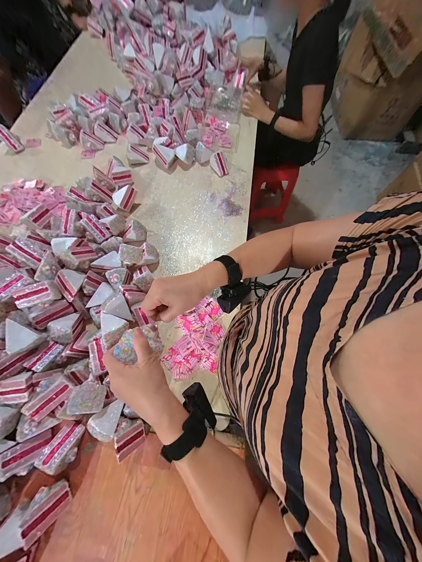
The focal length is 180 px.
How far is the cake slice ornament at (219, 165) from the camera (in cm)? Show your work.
Opposite edges: (214, 152), (223, 177)
Physical size ≈ 10.8 cm
Size in the image = √((223 - 214)² + (177 - 152)²) = 27 px
Depth = focal length · physical size / size in the image = 180 · 10.8 / 27 = 72.0 cm
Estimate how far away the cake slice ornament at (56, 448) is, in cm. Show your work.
Opposite edges: (83, 425), (43, 472)
Physical size ≈ 14.7 cm
Size in the image = √((83 - 43)² + (472 - 425)²) = 62 px
Depth = focal length · physical size / size in the image = 180 · 14.7 / 62 = 42.7 cm
